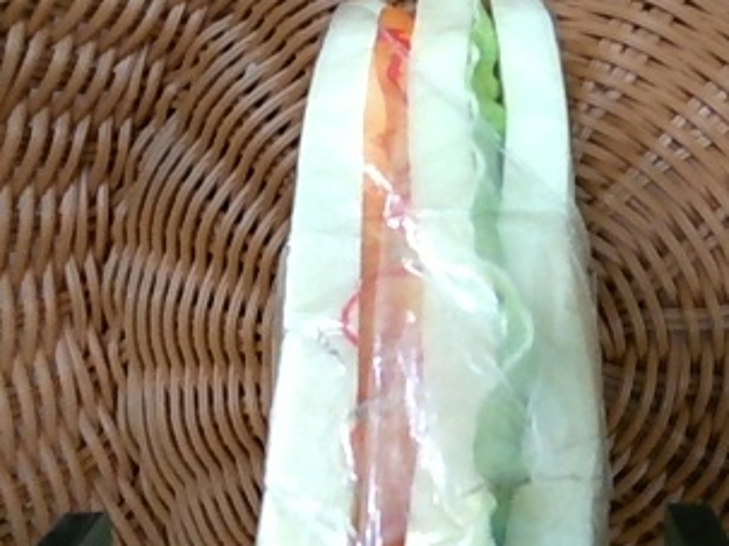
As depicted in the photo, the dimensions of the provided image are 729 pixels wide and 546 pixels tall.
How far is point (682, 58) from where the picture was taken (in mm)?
201

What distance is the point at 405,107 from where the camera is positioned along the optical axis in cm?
17.3

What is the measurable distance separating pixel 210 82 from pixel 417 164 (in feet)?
0.32

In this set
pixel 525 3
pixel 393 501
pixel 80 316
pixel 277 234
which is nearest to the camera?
pixel 393 501

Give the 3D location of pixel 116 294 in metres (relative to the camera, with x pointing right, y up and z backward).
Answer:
(-0.066, -0.005, -0.259)

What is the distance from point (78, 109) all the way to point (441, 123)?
4.35 inches

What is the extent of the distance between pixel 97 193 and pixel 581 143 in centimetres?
12.7

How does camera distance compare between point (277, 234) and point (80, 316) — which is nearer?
point (277, 234)

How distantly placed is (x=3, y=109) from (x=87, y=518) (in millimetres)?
117

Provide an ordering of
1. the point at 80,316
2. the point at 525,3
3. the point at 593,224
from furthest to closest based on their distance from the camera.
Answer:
the point at 80,316, the point at 593,224, the point at 525,3

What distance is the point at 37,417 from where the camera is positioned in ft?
0.83

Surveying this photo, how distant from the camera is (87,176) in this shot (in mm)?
249

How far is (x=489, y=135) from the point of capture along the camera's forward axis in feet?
0.55

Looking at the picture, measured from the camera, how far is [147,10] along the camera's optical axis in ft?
0.76

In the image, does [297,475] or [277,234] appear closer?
[297,475]

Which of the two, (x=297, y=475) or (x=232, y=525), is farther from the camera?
(x=232, y=525)

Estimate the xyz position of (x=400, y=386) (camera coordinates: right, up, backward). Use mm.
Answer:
(6, -16, -140)

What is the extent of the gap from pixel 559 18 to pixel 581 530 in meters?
0.12

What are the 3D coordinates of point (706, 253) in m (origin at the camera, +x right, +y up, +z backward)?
(0.077, 0.004, -0.205)

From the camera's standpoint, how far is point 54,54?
8.91 inches

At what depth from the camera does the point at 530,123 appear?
170 mm

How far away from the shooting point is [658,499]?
22.0 centimetres

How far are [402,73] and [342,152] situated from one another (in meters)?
0.02
